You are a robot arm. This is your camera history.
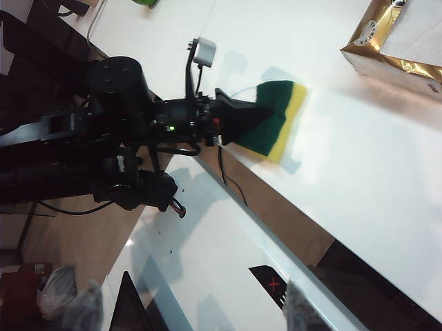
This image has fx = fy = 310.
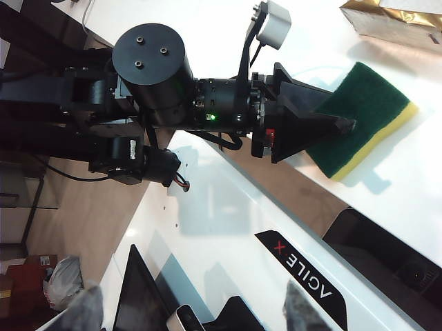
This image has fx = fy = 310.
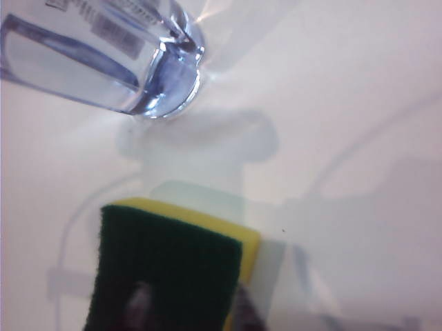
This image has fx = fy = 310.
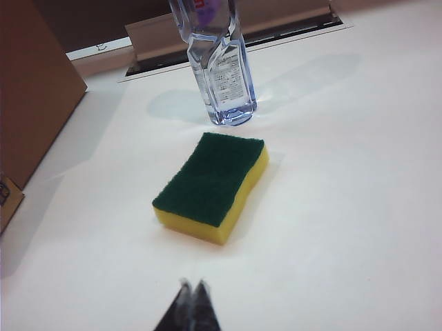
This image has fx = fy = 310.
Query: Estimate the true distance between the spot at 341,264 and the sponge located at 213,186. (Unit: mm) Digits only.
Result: 119
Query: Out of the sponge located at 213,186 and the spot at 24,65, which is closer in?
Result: sponge located at 213,186
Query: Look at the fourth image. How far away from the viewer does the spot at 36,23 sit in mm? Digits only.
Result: 447
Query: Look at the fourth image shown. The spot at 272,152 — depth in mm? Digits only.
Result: 328
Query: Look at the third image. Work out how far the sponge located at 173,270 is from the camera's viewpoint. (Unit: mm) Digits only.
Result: 135
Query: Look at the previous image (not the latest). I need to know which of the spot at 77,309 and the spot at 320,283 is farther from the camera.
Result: spot at 77,309
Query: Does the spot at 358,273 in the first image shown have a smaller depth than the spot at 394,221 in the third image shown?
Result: no
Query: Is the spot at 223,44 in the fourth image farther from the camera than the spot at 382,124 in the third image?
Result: yes
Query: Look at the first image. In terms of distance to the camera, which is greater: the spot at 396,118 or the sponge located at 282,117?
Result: sponge located at 282,117
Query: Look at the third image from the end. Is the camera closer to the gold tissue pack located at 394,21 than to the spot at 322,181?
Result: yes
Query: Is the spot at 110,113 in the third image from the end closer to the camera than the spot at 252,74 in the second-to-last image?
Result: no
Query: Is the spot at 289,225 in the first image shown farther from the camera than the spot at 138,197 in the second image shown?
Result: no
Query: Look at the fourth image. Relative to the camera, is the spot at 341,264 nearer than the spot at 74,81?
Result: yes
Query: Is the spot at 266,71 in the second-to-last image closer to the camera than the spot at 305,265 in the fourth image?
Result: yes
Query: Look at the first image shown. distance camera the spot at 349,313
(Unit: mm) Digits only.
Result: 316
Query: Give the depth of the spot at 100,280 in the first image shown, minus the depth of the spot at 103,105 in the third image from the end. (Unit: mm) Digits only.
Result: 2219
